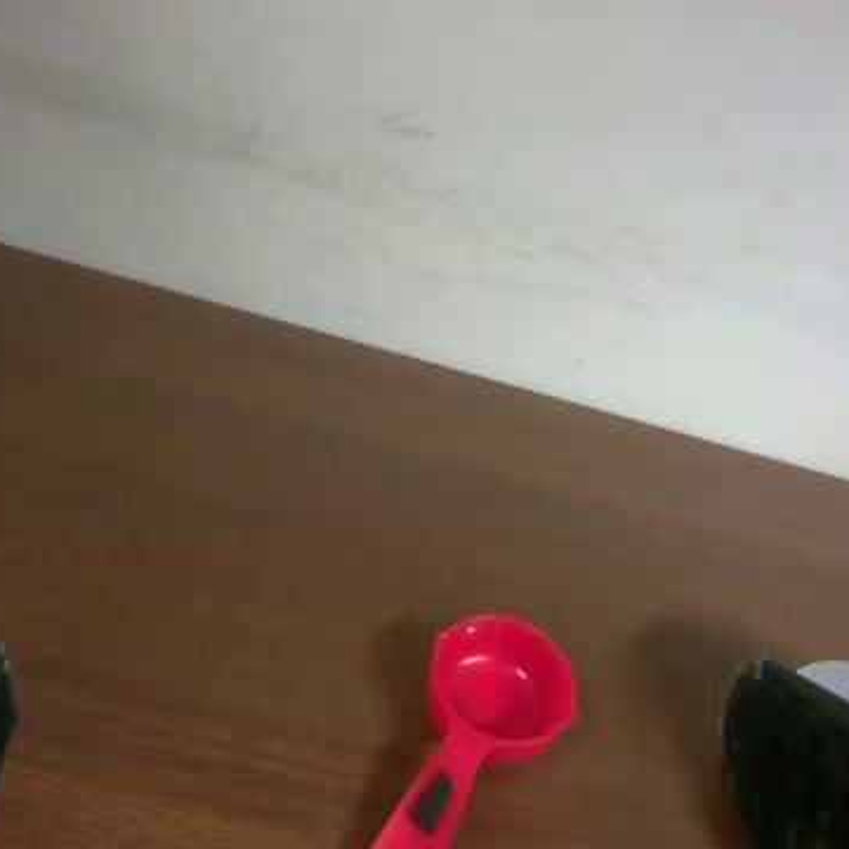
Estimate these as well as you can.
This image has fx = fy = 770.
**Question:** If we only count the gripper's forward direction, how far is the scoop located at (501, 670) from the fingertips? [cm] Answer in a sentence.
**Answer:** The axial distance from the jaws to the scoop located at (501, 670) is 17.6 cm.

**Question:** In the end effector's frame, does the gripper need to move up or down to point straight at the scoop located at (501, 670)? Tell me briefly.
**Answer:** Move down.

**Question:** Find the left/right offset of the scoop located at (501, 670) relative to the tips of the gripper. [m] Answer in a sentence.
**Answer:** Seen from the wrist camera, the scoop located at (501, 670) is offset from the fingertips by 0.050 m right.

